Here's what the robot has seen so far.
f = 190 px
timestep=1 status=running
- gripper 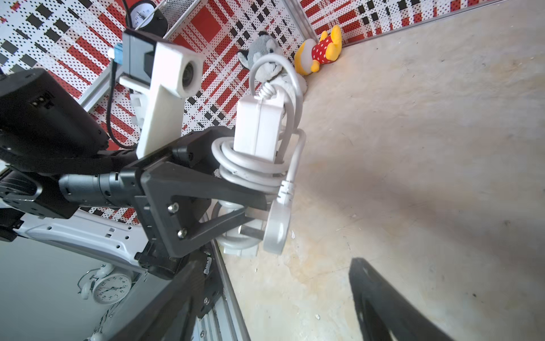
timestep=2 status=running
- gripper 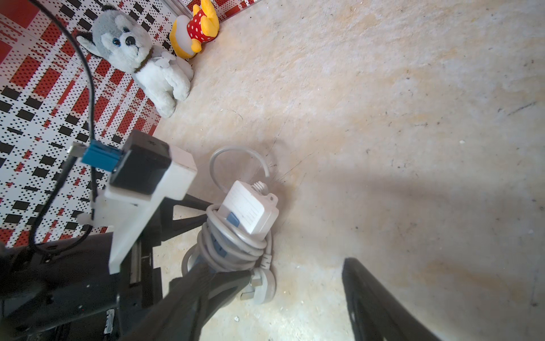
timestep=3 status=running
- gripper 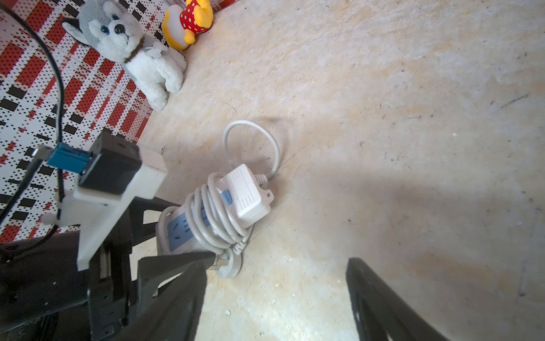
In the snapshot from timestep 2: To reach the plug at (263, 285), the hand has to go left.
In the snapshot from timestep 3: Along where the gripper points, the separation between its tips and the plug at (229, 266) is 9.1 centimeters.
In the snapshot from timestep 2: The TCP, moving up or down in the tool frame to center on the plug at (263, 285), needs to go 11.3 centimeters down.
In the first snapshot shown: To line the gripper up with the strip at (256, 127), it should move 1.3 centimeters left and 5.3 centimeters up.
